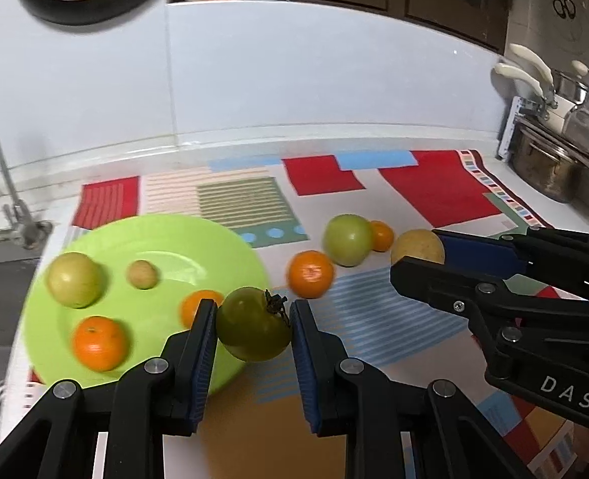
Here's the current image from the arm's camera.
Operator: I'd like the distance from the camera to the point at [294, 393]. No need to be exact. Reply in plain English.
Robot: The point at [294, 393] sits about 20cm away.
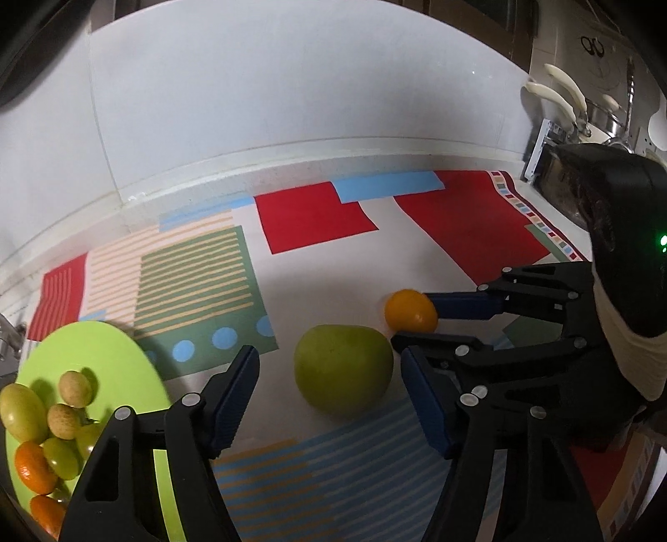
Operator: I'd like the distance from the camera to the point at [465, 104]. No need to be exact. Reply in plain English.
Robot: The point at [465, 104] sits about 28cm away.
